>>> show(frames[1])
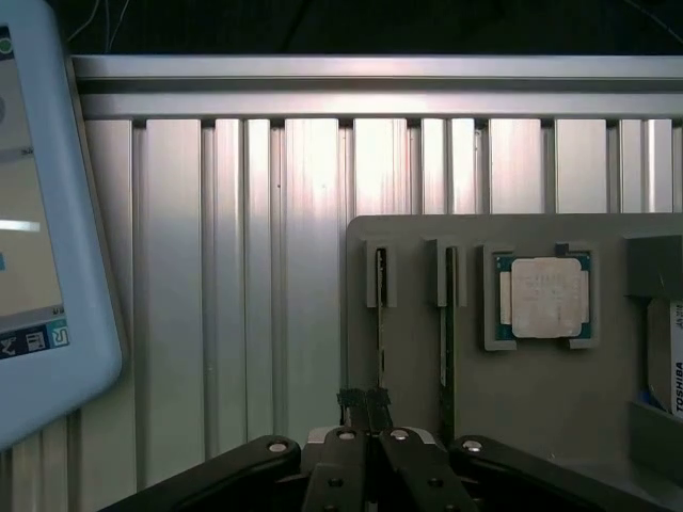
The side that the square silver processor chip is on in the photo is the right.
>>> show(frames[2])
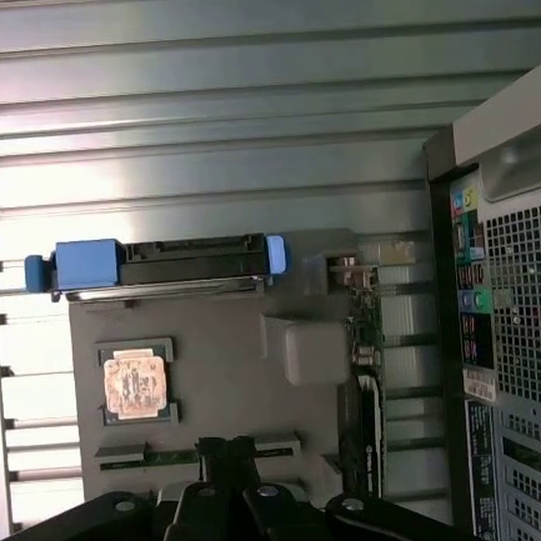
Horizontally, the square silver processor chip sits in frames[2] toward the left.
